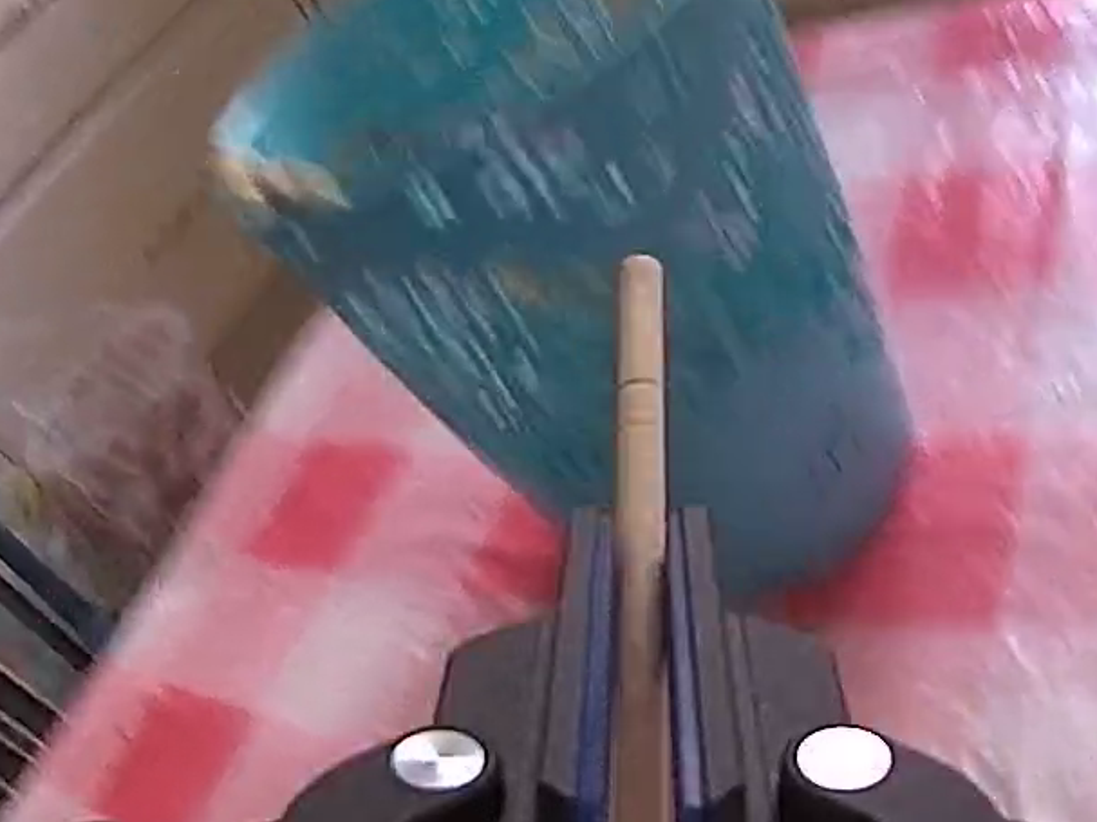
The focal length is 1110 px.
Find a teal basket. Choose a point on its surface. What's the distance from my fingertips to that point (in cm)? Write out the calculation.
Where the fingertips would meet: pixel (650, 578), depth ≈ 12.9 cm
Teal basket: pixel (465, 150), depth ≈ 18.4 cm
Forward = object depth - fingertip depth = 18.4 - 12.9 = 5.5 cm
Right of the fingertips ≈ -3.1 cm
Down from the fingertips ≈ -5.7 cm
Distance = √(forward² + right² + down²) = √(5.5² + (-3.1)² + (-5.7)²) = 8.5 cm
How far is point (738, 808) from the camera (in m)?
0.078
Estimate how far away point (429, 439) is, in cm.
39.3
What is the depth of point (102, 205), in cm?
124.6
